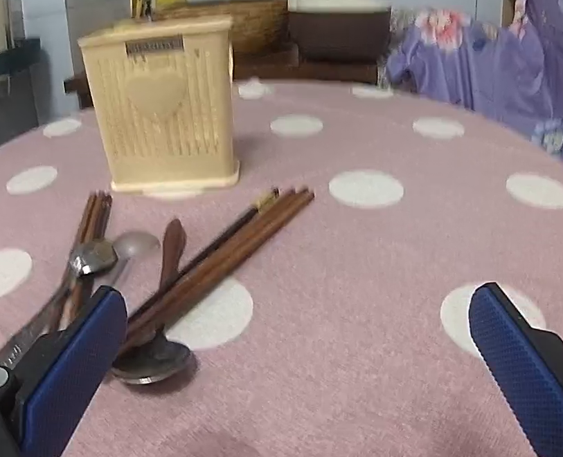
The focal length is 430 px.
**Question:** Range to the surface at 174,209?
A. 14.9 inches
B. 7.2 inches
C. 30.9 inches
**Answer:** A

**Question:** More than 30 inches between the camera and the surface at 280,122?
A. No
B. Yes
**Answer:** A

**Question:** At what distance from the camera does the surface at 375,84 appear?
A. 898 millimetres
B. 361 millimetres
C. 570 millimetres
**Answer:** A

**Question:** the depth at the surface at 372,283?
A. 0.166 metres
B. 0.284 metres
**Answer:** B

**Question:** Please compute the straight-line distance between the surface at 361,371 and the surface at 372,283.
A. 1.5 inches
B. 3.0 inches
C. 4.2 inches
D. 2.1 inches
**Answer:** B

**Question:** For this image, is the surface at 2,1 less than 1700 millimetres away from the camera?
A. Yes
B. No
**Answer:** A

